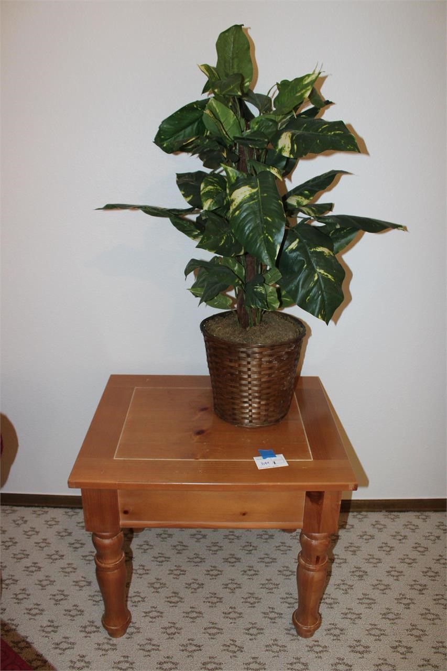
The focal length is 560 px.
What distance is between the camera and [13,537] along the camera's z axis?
179 cm

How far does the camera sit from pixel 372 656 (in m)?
1.42

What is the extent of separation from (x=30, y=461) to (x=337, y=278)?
1.25 m

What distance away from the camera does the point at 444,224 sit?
1.64m

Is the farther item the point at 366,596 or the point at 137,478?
the point at 366,596

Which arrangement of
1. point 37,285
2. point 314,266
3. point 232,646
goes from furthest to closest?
point 37,285 > point 232,646 > point 314,266

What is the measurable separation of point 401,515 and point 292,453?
81cm

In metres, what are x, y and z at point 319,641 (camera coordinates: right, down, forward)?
(0.25, 0.79, 1.45)

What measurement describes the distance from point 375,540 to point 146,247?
1166mm

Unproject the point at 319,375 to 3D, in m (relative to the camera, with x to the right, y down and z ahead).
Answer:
(0.31, 0.13, 1.80)

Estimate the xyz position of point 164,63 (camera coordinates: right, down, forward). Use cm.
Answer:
(-16, -72, 149)

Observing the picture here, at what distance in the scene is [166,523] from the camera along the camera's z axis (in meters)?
1.33

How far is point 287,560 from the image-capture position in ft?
5.63

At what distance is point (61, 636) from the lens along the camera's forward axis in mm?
1452

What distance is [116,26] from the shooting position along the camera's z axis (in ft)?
4.83

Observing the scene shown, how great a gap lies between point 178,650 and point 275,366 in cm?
76

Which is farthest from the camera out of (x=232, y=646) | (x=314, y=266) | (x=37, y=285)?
(x=37, y=285)

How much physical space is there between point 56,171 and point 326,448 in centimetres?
105

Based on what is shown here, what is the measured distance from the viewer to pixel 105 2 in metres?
1.46

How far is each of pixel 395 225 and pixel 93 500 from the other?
92 centimetres

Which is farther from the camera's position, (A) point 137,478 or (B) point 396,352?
(B) point 396,352

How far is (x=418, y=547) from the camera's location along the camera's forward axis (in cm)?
177

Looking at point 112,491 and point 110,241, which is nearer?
point 112,491
